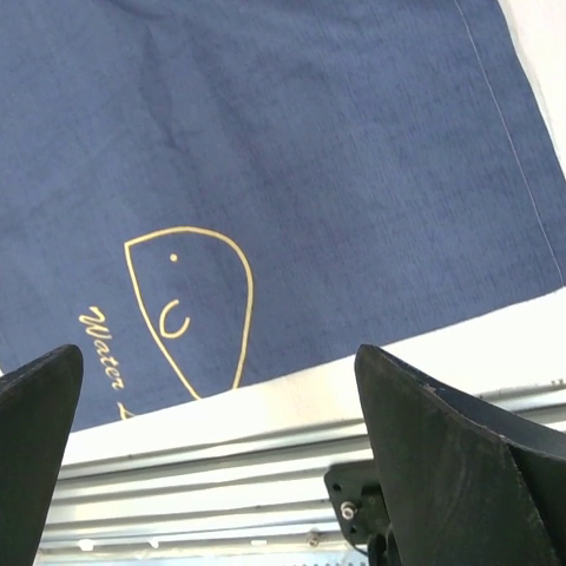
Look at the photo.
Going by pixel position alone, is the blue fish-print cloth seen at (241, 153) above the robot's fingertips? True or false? True.
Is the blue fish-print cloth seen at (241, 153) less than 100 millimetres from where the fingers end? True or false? False.
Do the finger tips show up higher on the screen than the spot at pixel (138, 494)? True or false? True.
